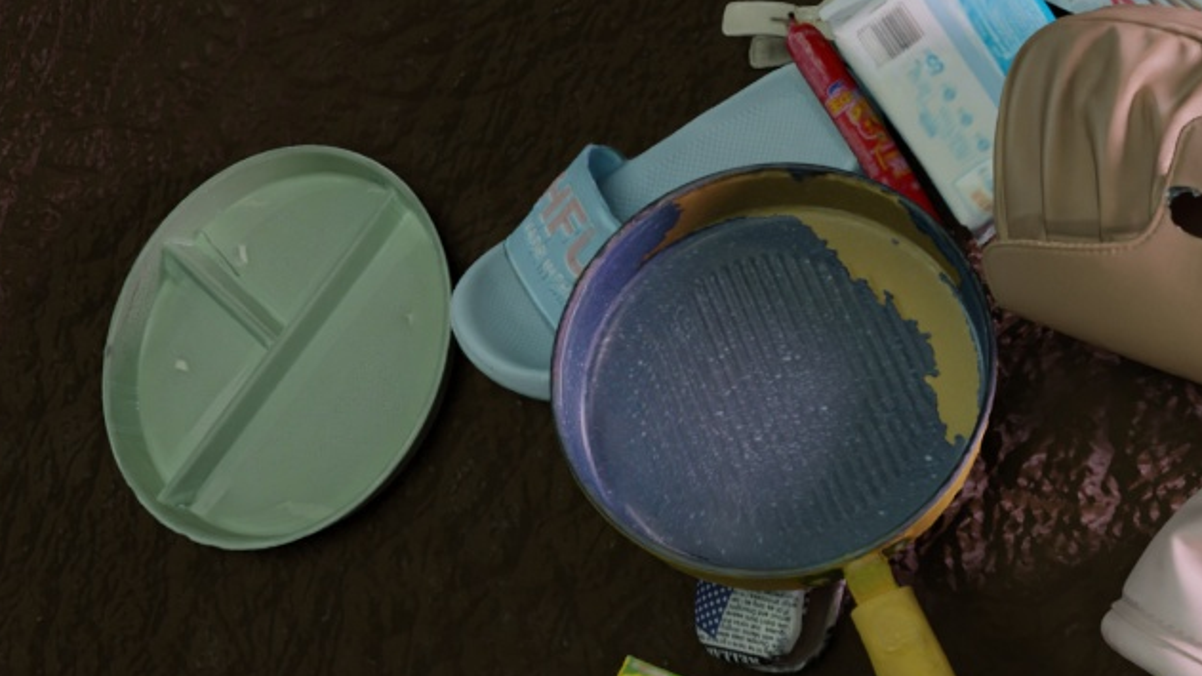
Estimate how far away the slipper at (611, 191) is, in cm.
86.7
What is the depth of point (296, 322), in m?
0.952
